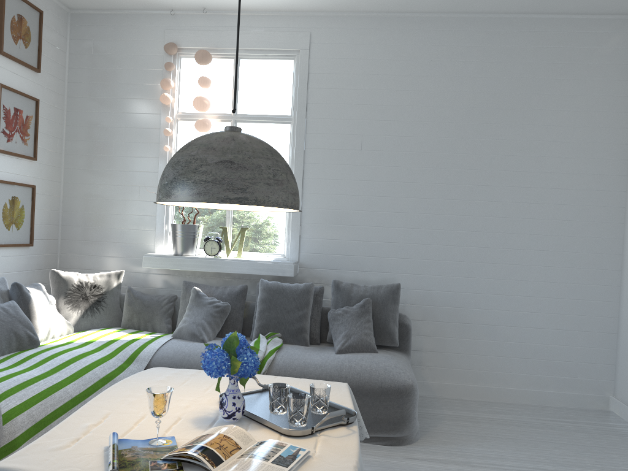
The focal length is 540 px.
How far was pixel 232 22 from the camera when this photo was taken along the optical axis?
214 inches

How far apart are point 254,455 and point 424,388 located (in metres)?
3.74

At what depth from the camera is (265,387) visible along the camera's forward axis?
268 centimetres

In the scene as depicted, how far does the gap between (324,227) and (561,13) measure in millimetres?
2979

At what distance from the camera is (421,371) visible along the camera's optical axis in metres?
5.29

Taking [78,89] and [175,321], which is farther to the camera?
[78,89]

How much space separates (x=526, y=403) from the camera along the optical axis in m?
5.15

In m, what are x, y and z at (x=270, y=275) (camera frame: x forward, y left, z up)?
(5.14, 0.41, -0.28)

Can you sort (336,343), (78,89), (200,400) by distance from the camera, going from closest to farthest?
(200,400) < (336,343) < (78,89)

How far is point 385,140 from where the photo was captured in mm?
5302

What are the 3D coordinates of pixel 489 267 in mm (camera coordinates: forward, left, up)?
(5218, -1686, -214)

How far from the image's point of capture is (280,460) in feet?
5.96

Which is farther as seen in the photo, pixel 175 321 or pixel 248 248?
pixel 248 248

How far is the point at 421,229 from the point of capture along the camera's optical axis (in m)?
5.28

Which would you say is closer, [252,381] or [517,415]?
[252,381]

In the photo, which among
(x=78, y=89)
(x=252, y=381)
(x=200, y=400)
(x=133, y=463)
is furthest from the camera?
(x=78, y=89)

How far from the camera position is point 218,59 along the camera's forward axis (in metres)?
5.53

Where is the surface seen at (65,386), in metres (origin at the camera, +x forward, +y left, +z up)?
(3.40, 1.55, -0.88)

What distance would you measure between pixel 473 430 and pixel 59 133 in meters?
4.83

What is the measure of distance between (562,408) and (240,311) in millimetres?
3126

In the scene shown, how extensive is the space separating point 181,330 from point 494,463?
8.74ft

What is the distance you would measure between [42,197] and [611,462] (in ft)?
17.6

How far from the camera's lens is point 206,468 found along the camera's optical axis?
1.74 m
